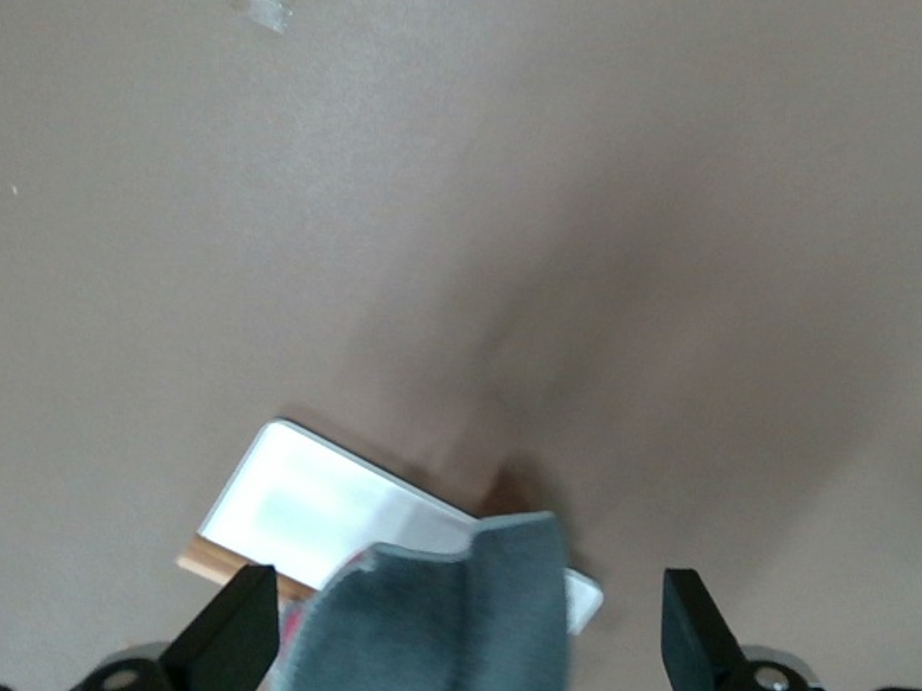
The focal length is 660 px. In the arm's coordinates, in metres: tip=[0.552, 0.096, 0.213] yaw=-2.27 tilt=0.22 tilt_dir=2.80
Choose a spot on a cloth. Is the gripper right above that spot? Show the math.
Cloth: pixel (434, 631)
Where the gripper would land: (464, 329)
Gap right in the picture ≈ -0.021 m
Gap up in the picture ≈ -0.122 m
Picture right, in the arm's axes = (cos(yaw), sin(yaw)) = (cos(-2.27), sin(-2.27)) = (-0.644, -0.765)
Picture up, in the arm's axes = (-sin(yaw), cos(yaw)) = (0.765, -0.644)
Move = gap right * picture right + gap up * picture up = -0.021 * (-0.644, -0.765) + (-0.122) * (0.765, -0.644) = (-0.080, 0.095) m
New position = tip + move = (0.552, 0.096) + (-0.080, 0.095) = (0.472, 0.191) m
Distance to move = sqrt((-0.080)^2 + 0.095^2) = 0.124 m
Lined up (within 0.02 m)? 0.124 >= 0.02, so no
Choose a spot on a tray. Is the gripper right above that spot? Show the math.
Tray: pixel (305, 504)
Where the gripper would land: (464, 329)
Gap right in the picture ≈ -0.101 m
Gap up in the picture ≈ -0.103 m
Picture right, in the arm's axes = (cos(yaw), sin(yaw)) = (cos(-2.27), sin(-2.27)) = (-0.644, -0.765)
Picture up, in the arm's axes = (-sin(yaw), cos(yaw)) = (0.765, -0.644)
Move = gap right * picture right + gap up * picture up = -0.101 * (-0.644, -0.765) + (-0.103) * (0.765, -0.644) = (-0.014, 0.144) m
New position = tip + move = (0.552, 0.096) + (-0.014, 0.144) = (0.538, 0.240) m
Distance to move = sqrt((-0.014)^2 + 0.144^2) = 0.145 m
Lined up (within 0.02 m)? 0.145 >= 0.02, so no
